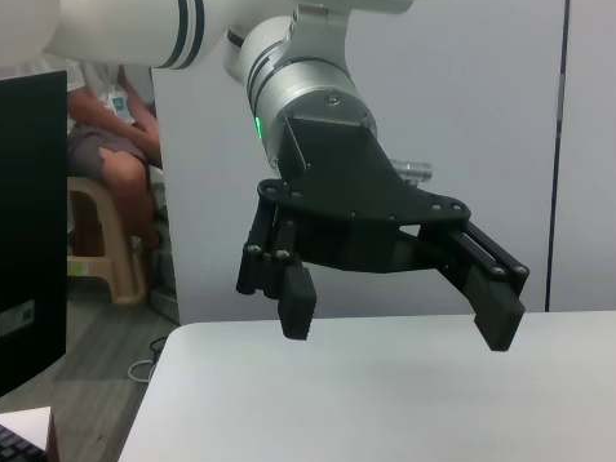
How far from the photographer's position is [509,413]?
24.26 inches

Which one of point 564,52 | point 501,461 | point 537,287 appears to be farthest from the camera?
point 537,287

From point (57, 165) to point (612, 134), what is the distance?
1.881 ft

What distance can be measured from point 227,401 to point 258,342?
102 mm

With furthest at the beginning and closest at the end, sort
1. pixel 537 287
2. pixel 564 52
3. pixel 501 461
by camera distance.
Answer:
pixel 537 287 > pixel 564 52 > pixel 501 461

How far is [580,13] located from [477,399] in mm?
357

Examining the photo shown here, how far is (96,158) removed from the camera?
236.9cm

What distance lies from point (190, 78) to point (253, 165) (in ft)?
0.35

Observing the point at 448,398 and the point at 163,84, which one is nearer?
the point at 448,398

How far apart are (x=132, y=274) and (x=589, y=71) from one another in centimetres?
206.2

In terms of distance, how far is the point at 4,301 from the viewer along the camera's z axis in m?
0.85

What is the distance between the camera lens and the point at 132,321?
8.211 ft

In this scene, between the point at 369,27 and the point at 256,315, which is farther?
the point at 256,315

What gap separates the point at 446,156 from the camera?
0.78 m

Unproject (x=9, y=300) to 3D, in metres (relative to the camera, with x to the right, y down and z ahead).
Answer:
(-0.325, 0.075, 0.851)

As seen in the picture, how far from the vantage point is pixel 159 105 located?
763 mm

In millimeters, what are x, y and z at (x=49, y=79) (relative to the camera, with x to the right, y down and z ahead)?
(-265, -156, 801)

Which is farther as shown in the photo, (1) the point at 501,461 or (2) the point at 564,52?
(2) the point at 564,52

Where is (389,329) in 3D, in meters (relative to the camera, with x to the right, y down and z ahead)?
(0.078, 0.095, 0.753)

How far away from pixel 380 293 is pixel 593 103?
11.18 inches

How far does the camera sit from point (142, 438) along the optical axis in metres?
0.60

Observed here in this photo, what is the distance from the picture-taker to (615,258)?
814mm

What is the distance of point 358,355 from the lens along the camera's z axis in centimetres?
71.0
